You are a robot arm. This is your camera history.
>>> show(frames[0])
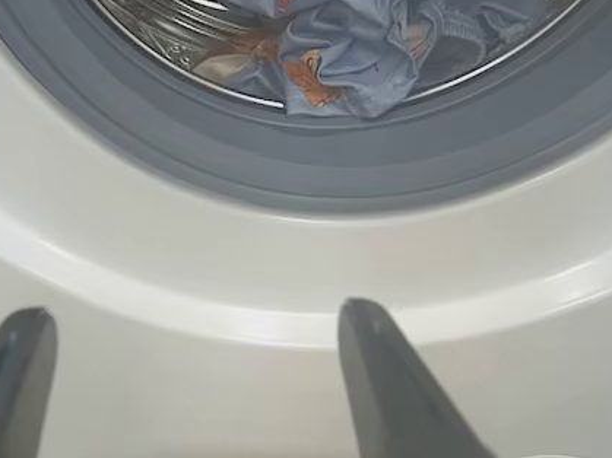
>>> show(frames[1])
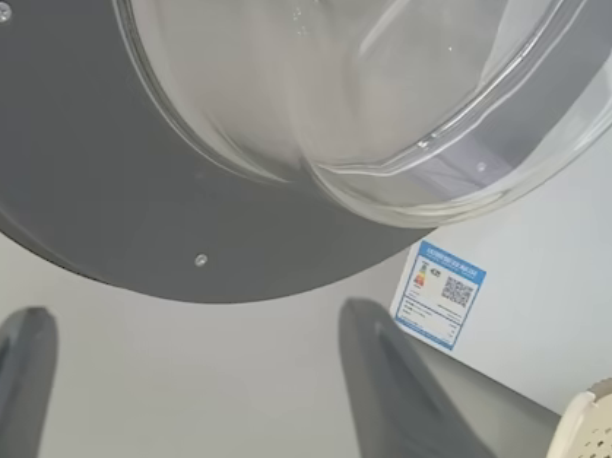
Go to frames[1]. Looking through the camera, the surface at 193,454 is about 0.601 m away.
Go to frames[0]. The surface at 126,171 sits 0.311 m from the camera.
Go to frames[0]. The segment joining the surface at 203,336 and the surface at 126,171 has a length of 0.097 m.
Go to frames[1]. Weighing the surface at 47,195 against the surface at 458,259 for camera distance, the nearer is the surface at 47,195.
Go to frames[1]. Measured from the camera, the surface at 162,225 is 0.324 m away.
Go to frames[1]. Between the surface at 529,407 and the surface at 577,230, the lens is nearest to the surface at 577,230.
